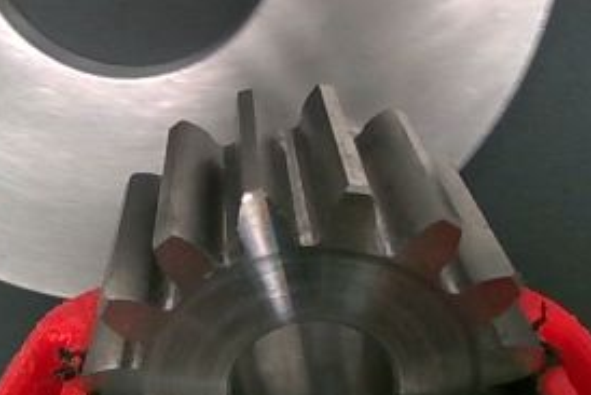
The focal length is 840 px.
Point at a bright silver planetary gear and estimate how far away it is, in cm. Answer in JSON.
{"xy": [311, 320], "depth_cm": 7.5}
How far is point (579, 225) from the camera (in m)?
0.147
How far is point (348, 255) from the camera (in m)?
0.072
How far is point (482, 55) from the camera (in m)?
0.131
